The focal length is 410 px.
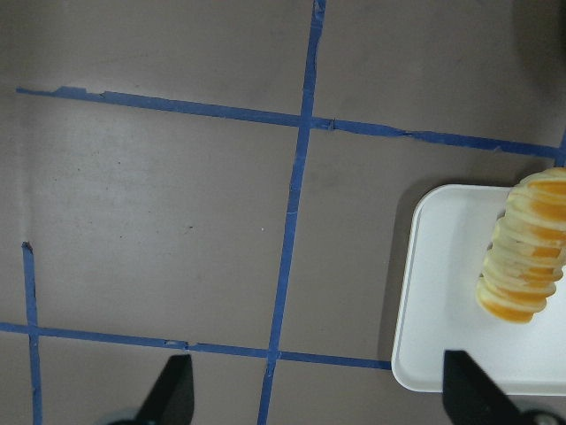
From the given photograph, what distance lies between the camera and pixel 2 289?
400mm

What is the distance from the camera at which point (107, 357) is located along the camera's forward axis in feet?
1.390

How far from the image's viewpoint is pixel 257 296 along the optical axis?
0.407 m

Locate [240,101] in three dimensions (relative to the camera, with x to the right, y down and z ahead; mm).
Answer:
(-41, -94, 354)

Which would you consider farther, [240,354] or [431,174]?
[240,354]

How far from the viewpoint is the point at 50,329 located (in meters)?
0.414

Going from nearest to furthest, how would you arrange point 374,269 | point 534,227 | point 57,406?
1. point 534,227
2. point 374,269
3. point 57,406

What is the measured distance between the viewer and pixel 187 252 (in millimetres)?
393

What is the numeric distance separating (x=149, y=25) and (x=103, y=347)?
1.034ft

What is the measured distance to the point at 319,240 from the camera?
392mm

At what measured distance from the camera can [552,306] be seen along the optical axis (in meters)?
0.418

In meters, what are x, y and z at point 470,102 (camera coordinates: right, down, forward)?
(0.160, -0.094, 0.359)

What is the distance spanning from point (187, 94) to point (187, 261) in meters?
0.156

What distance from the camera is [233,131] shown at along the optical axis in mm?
361

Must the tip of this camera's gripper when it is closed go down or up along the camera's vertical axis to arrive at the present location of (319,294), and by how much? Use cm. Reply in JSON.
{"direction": "down", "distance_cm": 2.4}

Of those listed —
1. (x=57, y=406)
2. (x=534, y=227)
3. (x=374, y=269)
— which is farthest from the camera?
(x=57, y=406)

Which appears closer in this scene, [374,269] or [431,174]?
[431,174]

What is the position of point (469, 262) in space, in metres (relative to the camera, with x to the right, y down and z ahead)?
(0.178, 0.052, 0.402)

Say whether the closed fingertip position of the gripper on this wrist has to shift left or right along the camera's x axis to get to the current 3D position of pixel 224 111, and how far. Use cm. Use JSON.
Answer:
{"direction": "left", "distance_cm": 6.7}

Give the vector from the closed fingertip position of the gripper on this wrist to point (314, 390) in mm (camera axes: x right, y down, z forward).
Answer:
(17, 134, 280)

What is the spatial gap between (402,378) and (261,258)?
200 mm

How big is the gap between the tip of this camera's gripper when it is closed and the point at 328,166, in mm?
236

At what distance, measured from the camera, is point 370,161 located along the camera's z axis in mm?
372

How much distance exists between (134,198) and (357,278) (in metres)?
0.226

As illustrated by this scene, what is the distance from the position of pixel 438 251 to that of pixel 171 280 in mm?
262

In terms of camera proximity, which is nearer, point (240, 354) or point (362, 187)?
point (362, 187)

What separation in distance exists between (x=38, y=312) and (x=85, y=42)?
0.265 meters
